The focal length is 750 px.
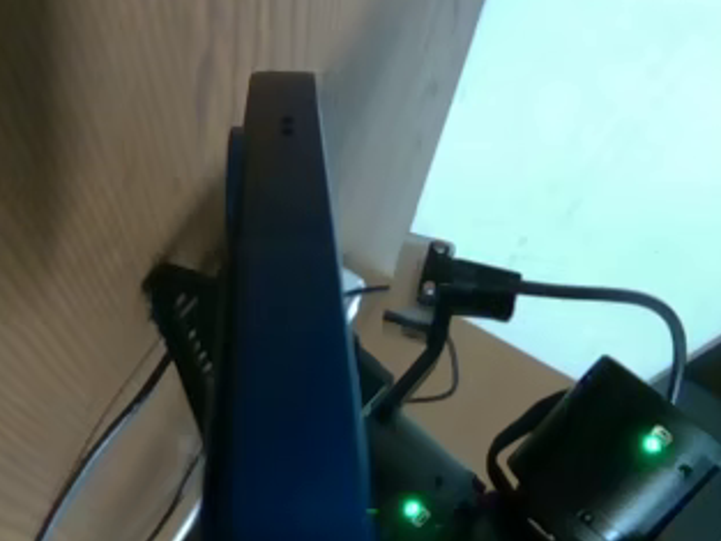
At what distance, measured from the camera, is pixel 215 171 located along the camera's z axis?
31.2 cm

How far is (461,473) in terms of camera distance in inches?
12.04

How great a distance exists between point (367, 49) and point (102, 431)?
24.6 cm

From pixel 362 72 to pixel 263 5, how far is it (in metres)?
0.163

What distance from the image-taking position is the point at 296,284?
85 millimetres

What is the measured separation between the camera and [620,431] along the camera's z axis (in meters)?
0.280

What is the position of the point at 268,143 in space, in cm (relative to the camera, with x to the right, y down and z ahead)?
(-1.4, -1.8, 10.9)

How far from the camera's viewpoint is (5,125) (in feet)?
0.574

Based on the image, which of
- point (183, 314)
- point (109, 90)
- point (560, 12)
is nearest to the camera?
point (109, 90)

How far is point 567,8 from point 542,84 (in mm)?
88

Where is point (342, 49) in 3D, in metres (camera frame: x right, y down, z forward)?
(-0.010, -0.109, 0.375)

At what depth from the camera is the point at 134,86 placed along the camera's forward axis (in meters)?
0.220

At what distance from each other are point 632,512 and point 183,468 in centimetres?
37.6

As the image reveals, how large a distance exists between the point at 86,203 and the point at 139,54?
0.050 metres

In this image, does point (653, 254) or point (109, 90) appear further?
point (653, 254)

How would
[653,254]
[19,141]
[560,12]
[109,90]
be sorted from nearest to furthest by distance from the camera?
[19,141] → [109,90] → [560,12] → [653,254]

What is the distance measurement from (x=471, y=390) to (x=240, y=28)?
2.830ft

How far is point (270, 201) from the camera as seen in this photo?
0.320 ft

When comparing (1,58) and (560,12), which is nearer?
(1,58)

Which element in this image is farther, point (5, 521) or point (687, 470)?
point (5, 521)

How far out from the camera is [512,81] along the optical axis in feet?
2.297

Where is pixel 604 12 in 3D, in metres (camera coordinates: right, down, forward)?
(0.180, -0.193, 0.590)

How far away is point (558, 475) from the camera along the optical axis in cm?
28.5
